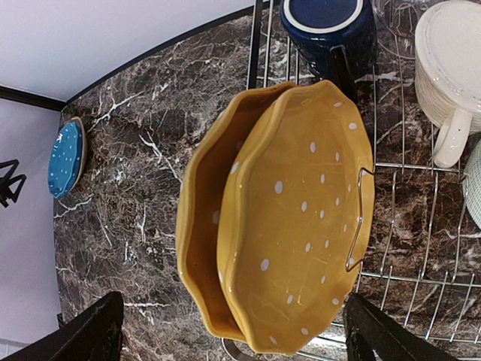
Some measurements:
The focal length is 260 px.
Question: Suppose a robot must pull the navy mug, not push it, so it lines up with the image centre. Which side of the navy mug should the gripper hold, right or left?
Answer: Left.

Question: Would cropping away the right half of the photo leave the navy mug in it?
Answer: No.

